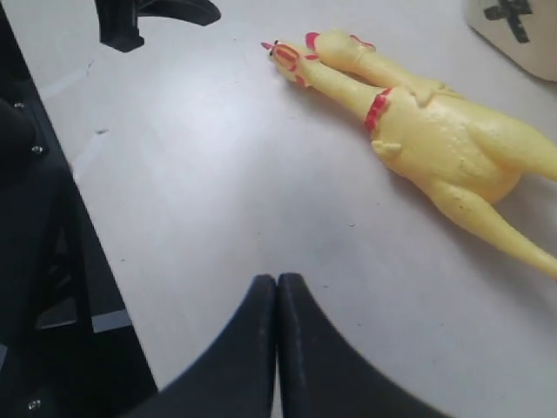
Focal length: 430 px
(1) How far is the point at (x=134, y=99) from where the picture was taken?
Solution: about 19.8 inches
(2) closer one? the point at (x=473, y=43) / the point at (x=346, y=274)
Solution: the point at (x=346, y=274)
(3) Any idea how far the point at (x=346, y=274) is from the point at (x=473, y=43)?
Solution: about 11.2 inches
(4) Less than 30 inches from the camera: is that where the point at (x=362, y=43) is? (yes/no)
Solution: yes
